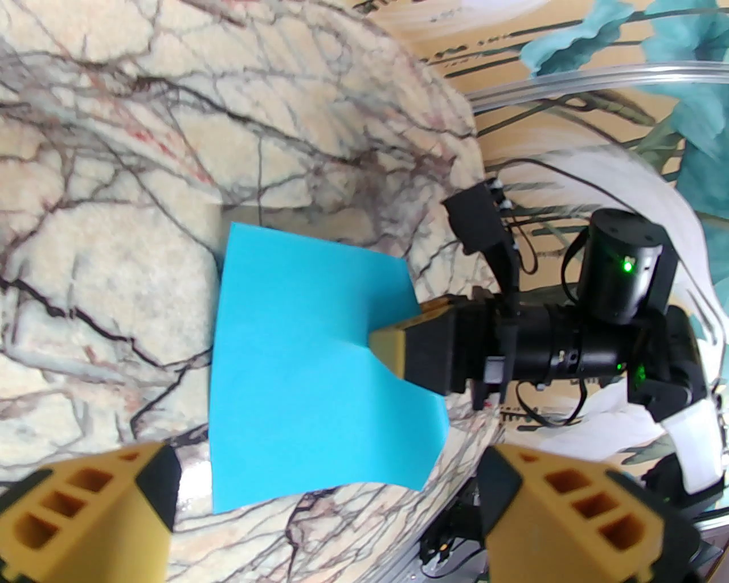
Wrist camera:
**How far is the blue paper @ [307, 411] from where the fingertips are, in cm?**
Around 18 cm to the blue paper @ [307, 411].

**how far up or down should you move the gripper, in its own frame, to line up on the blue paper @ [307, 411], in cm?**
You'd move 12 cm down.

